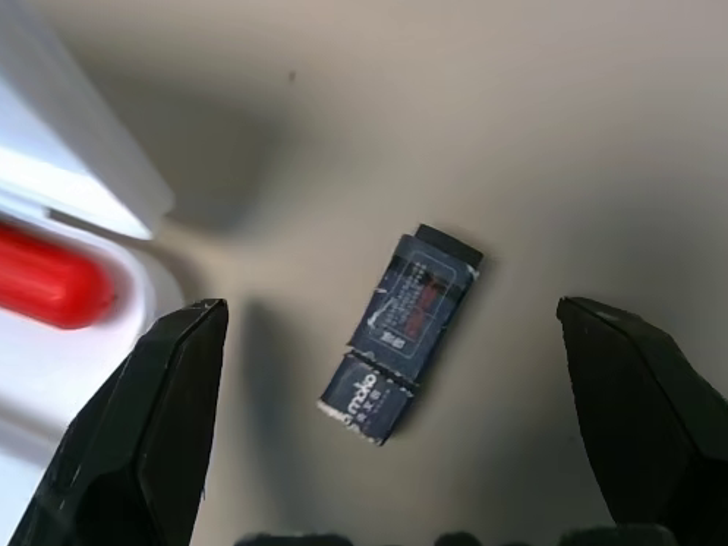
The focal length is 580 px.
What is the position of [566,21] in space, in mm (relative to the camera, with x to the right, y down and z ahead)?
(46, -57, 133)

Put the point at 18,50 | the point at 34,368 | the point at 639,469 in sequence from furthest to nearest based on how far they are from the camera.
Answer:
the point at 34,368
the point at 639,469
the point at 18,50

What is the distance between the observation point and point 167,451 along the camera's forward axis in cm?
8.5

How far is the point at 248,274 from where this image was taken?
0.133 metres

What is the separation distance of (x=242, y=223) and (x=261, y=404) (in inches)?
1.66

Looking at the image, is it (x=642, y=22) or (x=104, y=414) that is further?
(x=642, y=22)

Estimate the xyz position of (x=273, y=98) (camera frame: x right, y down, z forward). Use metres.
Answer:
(-0.022, -0.042, 0.141)

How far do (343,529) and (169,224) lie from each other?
80 mm

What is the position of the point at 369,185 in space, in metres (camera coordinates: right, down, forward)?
(0.001, -0.020, 0.133)

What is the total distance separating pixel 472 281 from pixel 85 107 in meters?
0.083

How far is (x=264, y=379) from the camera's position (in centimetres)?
12.8

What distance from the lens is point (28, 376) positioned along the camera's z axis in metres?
0.127

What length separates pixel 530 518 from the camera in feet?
0.389

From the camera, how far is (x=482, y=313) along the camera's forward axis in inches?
4.96

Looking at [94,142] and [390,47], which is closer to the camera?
[94,142]

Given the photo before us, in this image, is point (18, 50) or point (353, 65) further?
point (353, 65)

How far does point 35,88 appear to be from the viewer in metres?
0.069

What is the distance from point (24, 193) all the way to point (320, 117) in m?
0.068

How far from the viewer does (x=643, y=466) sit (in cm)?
8.8

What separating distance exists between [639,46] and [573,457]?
3.58 inches

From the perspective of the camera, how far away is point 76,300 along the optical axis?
0.400 ft

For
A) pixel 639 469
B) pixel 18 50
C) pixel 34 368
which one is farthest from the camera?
pixel 34 368
